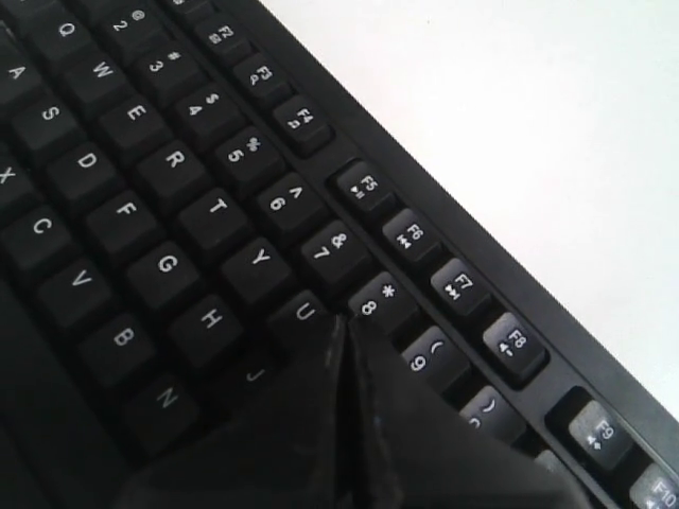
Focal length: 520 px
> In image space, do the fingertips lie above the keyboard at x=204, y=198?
no
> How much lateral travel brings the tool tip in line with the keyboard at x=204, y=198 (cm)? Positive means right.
-3.8
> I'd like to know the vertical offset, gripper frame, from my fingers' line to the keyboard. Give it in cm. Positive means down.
-3.3
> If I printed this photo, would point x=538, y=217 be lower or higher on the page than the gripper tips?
higher
